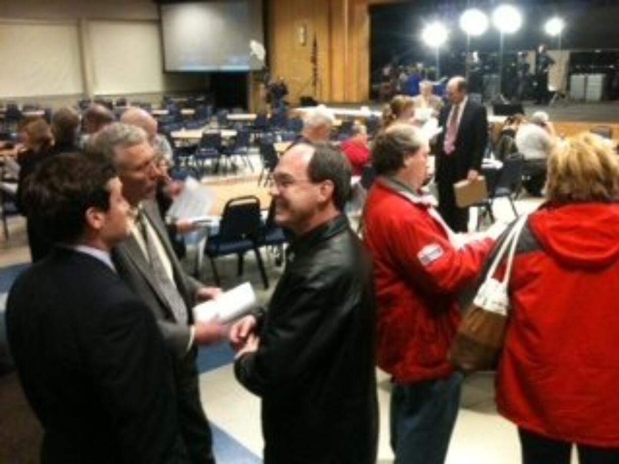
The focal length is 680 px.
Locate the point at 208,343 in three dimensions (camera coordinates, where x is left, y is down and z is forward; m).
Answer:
(0.31, 0.34, 2.11)

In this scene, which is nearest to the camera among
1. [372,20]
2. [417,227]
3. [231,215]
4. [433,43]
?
[417,227]

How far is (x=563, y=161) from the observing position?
1900mm

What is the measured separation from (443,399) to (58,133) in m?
3.16

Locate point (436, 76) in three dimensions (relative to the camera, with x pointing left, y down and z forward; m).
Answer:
(-3.21, -3.91, 17.17)

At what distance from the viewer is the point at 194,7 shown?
19.8 metres

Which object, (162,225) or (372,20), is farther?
(372,20)

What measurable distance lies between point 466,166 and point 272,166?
3.27 meters

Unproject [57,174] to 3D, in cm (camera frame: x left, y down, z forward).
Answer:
(55, -13, 150)

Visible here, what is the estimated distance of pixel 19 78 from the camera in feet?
61.2

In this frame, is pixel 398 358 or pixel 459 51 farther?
pixel 459 51

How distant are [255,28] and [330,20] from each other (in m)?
2.33

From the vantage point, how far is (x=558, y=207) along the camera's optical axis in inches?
74.8

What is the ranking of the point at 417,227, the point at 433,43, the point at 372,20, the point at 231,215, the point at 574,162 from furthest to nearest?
the point at 372,20
the point at 433,43
the point at 231,215
the point at 417,227
the point at 574,162

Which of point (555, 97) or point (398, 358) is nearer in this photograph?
point (398, 358)

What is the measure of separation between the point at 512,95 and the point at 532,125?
9482 millimetres

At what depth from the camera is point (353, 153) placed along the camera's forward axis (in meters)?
6.46

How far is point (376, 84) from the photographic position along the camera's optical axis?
19.2 meters

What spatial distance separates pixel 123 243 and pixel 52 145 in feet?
9.74

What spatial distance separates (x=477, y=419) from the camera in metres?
3.63

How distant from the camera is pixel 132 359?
56.2 inches

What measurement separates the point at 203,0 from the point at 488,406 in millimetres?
17982

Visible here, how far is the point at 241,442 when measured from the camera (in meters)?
3.47
